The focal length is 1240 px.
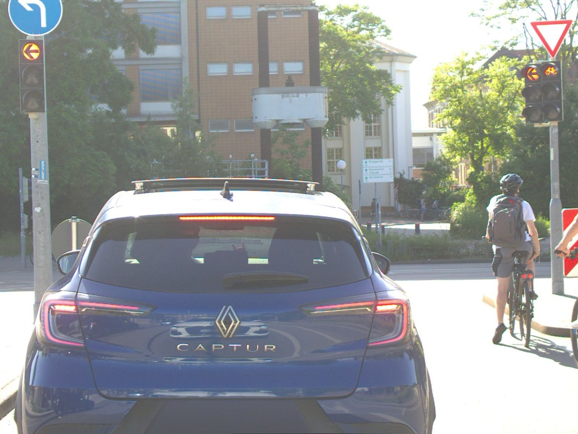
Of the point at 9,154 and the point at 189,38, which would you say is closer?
the point at 9,154

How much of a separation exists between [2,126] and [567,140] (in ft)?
79.6

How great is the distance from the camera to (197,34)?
79188mm

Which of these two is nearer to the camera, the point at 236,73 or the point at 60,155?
the point at 60,155

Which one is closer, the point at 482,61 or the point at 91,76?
the point at 91,76

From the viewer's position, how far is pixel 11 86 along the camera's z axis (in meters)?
52.9

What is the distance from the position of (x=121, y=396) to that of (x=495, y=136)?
73054mm

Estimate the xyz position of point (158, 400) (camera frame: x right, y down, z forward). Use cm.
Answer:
(-51, 71, 480)

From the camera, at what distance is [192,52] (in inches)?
3134

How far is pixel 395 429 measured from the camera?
16.0 ft

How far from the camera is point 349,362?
4.92 m

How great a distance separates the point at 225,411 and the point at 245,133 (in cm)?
7495

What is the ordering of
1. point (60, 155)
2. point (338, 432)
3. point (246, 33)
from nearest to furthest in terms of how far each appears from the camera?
point (338, 432) → point (60, 155) → point (246, 33)

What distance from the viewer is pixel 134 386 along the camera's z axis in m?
4.89

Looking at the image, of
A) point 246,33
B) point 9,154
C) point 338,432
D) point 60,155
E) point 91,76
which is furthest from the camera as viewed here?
point 246,33

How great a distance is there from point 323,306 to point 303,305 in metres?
0.09

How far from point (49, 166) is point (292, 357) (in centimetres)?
4927

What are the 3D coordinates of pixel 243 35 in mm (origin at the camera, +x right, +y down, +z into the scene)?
(-2931, -11551, 79406)

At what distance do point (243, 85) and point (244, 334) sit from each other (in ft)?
247

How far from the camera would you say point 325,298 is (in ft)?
16.4

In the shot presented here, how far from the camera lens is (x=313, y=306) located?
4.93 meters

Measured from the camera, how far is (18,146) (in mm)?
51181

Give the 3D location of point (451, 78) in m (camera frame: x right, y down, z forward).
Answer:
(10.40, -8.81, 79.32)
